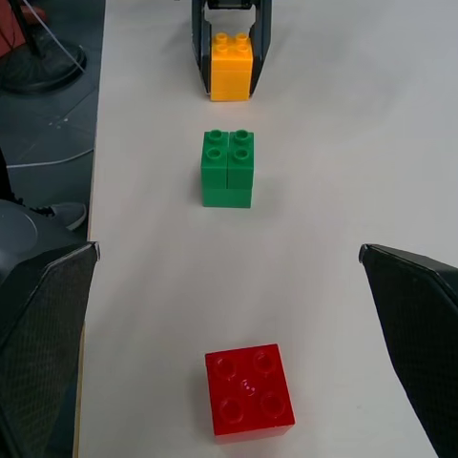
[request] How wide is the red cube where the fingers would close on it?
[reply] 3.0 centimeters.
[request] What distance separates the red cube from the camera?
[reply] 14.5 centimeters.
